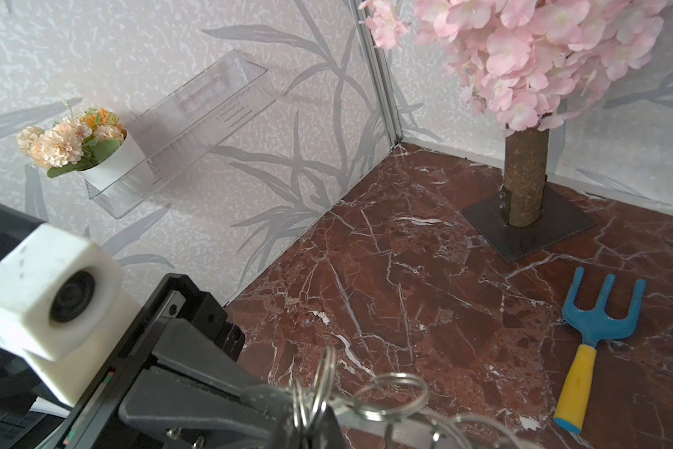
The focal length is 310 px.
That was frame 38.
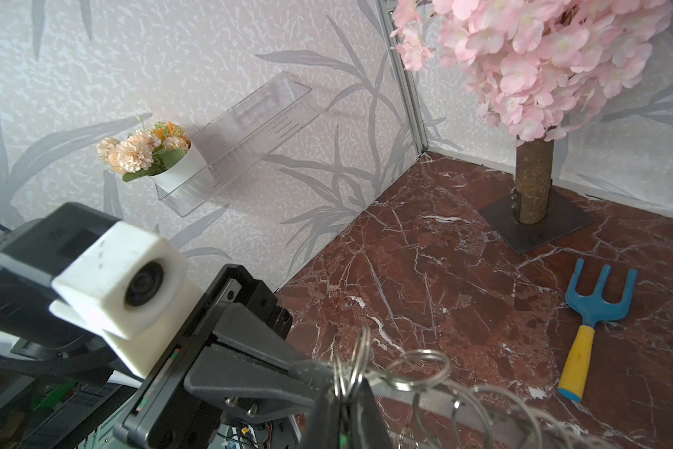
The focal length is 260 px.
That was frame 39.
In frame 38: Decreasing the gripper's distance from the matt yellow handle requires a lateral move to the right.
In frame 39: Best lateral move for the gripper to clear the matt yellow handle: left.
